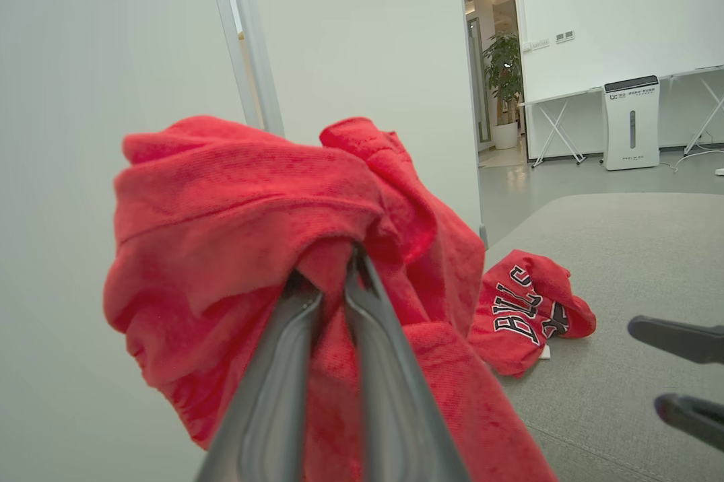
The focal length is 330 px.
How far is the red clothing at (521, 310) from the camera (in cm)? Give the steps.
True size ~ 12.2 cm
Opposite edges: (494, 266), (543, 346)
Apparent size = sqrt((543 - 494)**2 + (346 - 266)**2) = 94 px
Distance from the camera = focal length * true size / apparent size = 330 * 12.2 / 94 = 42.8 cm
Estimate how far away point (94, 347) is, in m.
0.492
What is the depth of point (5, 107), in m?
0.408
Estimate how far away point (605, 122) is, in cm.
264.3
